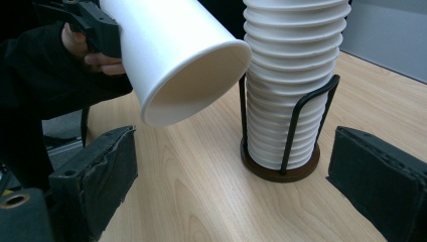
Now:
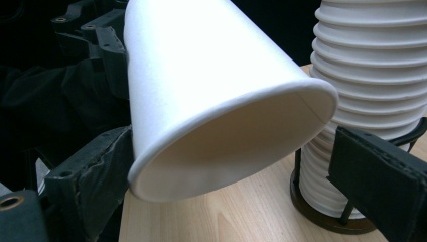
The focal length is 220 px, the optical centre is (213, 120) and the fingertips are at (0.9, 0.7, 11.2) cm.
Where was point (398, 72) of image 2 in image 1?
[304, 31]
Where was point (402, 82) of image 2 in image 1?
[308, 40]
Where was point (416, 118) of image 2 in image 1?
[327, 73]
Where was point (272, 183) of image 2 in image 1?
[225, 148]
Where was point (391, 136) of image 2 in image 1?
[310, 89]
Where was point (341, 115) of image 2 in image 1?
[270, 74]
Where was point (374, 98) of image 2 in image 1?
[291, 55]
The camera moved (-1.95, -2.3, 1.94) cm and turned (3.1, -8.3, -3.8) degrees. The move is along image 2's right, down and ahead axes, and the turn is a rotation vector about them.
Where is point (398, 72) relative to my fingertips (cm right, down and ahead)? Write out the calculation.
In image 1: (304, 31)
Lens distortion: small
With the camera's turn undone = (304, 31) rotated by (-3.1, 8.3, 3.8) degrees = (347, 46)
Disparity in x = 347 − 398 = -51 px
Pixels from centre = 347 − 213 = 134 px
Depth = (focal length × move right − pixels from centre × move ahead) ÷ disparity = (220 × (-1.95) − 134 × 1.94) ÷ (-51) = (-429 − 259.96) ÷ (-51) = -688.96 ÷ (-51) = 13.5 cm
Right of the camera ≈ 11.5 cm
Down from the camera ≈ -3.0 cm
Offset = (right, down, depth) − fingertips = (11.5, -3.0, 13.5) − (0.9, 0.7, 11.2) = (10.6, -3.7, 2.3) cm
Between the fingers? no
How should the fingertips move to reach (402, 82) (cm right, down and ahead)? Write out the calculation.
In image 1: (308, 40)
Lens distortion: small
With the camera's turn undone = (308, 40) rotated by (-3.1, 8.3, 3.8) degrees = (352, 55)
Disparity in x = 352 − 402 = -50 px
Pixels from centre = 352 − 213 = 139 px
Depth = (focal length × move right − pixels from centre × move ahead) ÷ disparity = (220 × (-1.95) − 139 × 1.94) ÷ (-50) = (-429 − 269.66) ÷ (-50) = -698.66 ÷ (-50) = 14.0 cm
Right of the camera ≈ 12.2 cm
Down from the camera ≈ -2.5 cm
Offset = (right, down, depth) − fingertips = (12.2, -2.5, 14.0) − (0.9, 0.7, 11.2) = (11.3, -3.2, 2.8) cm
Between the fingers? no
